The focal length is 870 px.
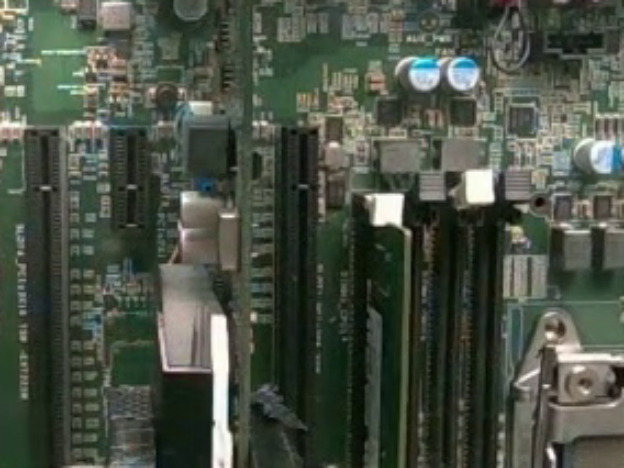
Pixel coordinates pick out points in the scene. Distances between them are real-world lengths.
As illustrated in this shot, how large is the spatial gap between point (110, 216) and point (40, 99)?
0.034 metres

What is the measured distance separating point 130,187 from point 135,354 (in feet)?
0.141

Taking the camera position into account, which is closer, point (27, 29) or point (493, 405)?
point (27, 29)

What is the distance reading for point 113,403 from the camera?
0.217 meters

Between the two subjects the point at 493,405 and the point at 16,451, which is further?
the point at 493,405

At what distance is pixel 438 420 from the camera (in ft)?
0.766

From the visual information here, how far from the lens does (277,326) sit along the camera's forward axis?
8.71 inches

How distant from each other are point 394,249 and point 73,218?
77mm

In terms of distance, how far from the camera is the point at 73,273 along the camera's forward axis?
0.211 m

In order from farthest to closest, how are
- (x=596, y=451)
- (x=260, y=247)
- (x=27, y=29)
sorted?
(x=596, y=451)
(x=260, y=247)
(x=27, y=29)

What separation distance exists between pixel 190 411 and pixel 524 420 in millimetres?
144

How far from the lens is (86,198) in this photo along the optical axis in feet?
0.685

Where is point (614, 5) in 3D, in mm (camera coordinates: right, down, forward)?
(74, -57, 226)

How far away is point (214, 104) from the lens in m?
0.210

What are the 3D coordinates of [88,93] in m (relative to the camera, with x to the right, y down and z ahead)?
(-0.054, -0.034, 0.205)

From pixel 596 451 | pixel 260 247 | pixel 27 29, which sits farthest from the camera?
pixel 596 451

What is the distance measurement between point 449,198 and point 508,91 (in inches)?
1.36

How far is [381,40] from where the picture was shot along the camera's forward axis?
0.217 metres

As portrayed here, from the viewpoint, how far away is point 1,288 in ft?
0.682

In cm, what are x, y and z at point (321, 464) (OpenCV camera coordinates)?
(0.2, 5.8, 23.0)

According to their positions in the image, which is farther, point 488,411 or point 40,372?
point 488,411

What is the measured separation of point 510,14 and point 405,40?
2.7cm

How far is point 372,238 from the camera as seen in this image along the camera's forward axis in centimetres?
21.5
